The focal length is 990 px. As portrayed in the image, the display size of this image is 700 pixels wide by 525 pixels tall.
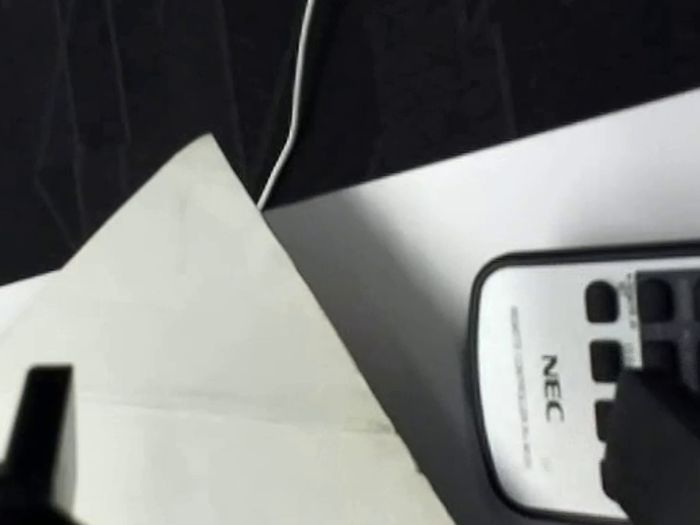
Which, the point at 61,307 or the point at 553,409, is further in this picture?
the point at 61,307

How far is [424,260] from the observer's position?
8.26 inches

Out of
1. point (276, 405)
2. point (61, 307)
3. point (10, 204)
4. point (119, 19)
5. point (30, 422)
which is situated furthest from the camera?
point (10, 204)

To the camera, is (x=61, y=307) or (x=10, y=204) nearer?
(x=61, y=307)

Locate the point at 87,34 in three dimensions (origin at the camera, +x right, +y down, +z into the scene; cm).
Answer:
(-34.8, -30.6, 129.2)

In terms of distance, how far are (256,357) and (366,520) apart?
4.0 cm

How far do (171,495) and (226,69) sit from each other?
0.973 metres

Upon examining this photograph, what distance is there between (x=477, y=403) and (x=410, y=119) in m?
0.835

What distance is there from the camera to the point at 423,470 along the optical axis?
8.39 inches

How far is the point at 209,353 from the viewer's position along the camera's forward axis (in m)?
0.218

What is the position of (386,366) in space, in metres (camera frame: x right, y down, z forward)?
(0.007, 0.022, 0.217)

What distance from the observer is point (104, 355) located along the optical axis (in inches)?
9.18

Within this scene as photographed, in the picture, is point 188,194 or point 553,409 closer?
point 553,409

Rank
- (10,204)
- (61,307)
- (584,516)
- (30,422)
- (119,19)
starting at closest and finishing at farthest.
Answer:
1. (30,422)
2. (584,516)
3. (61,307)
4. (119,19)
5. (10,204)

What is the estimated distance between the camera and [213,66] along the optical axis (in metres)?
1.166

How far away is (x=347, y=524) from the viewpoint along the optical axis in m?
0.204

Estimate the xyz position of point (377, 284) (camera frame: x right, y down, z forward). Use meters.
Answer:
(0.005, 0.005, 0.216)

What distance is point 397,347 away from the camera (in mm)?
215

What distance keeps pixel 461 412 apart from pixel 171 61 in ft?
3.484

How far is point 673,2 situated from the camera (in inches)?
34.49

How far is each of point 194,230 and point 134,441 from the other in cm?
5.4

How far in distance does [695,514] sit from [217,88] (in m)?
1.068

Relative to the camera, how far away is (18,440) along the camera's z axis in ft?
0.409
